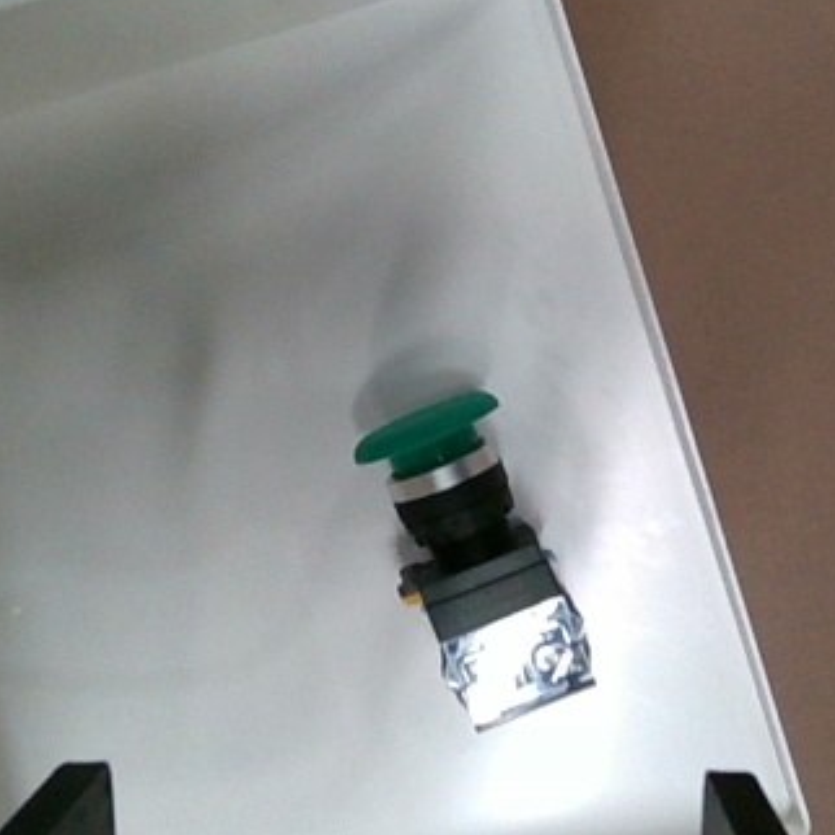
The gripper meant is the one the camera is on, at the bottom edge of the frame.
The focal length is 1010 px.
Query: Could you tell me the side and height adjustment to line the gripper up with the button at x=465, y=543?
Result: 0.7 cm to the right / 2.1 cm up.
Query: How far across, left or right, is the drawer at x=40, y=322 from the jaws?
Result: 10.8 cm to the left.
Query: How far is the button at x=465, y=543 beyond where the jaws currently end, along the gripper axis?
Result: 9.0 cm.
Query: Determine if the end effector, advanced 5 cm along its pointing direction, would still be short of the drawer at x=40, y=322.
Result: Yes.
Query: In the robot's wrist image, does the tool tip move up or down to aim at the drawer at x=40, y=322?
Result: Up.
